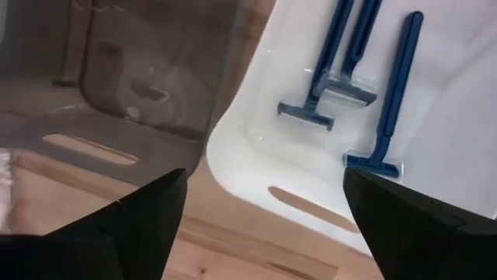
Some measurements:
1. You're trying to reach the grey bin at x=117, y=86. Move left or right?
left
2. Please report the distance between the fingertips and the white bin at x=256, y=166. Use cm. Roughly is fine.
10
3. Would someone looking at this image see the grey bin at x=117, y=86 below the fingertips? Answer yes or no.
no
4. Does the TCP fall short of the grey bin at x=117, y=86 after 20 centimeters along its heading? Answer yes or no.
no
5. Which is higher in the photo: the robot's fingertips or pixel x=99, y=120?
pixel x=99, y=120
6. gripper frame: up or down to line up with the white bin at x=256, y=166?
down
